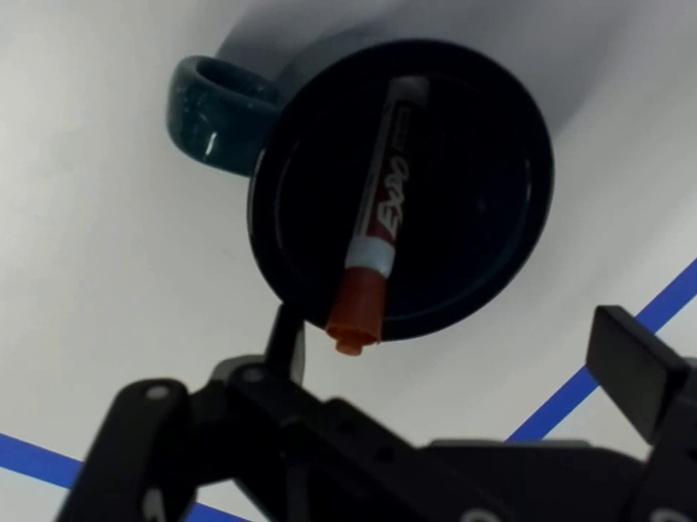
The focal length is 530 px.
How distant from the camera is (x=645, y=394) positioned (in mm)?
131

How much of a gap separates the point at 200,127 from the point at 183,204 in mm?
94

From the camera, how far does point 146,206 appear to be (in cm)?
24.7

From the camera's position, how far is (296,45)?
0.744ft

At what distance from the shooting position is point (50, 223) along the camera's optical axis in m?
0.243

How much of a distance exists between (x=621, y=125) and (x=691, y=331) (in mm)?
160

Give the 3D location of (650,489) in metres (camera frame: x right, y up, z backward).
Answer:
(0.042, -0.032, -0.075)

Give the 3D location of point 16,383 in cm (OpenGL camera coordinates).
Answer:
(-17.5, -6.5, -27.9)

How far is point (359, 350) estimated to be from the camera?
0.579ft

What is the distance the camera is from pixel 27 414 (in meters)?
0.290

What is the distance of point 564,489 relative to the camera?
8.6cm

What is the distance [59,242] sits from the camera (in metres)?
0.247

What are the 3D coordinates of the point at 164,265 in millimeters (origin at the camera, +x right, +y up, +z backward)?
(-91, -2, -263)

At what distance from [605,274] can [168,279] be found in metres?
0.246

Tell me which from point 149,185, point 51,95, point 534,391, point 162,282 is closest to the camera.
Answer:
point 51,95

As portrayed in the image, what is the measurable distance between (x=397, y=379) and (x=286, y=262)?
0.570ft

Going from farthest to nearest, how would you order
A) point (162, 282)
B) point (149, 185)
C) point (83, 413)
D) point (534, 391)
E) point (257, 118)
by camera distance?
point (534, 391)
point (83, 413)
point (162, 282)
point (149, 185)
point (257, 118)

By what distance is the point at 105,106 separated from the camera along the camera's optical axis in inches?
8.80

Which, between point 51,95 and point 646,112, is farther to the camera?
point 646,112

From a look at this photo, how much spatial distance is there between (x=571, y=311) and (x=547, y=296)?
21 mm

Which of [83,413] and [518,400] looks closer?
[83,413]

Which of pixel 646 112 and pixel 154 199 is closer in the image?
pixel 154 199

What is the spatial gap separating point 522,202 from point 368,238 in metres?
0.054
